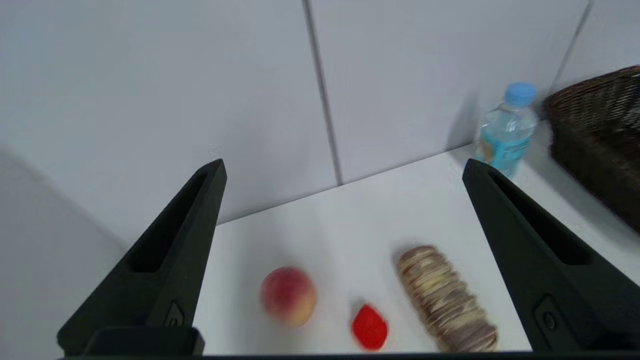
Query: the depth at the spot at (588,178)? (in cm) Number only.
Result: 47.5
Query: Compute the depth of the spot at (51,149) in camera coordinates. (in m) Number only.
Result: 0.401
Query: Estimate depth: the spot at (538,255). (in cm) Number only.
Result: 8.0
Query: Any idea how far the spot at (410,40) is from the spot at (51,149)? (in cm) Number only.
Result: 47.8
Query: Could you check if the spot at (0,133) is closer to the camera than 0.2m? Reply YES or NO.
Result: NO
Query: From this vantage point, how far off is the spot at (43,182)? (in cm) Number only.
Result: 42.8
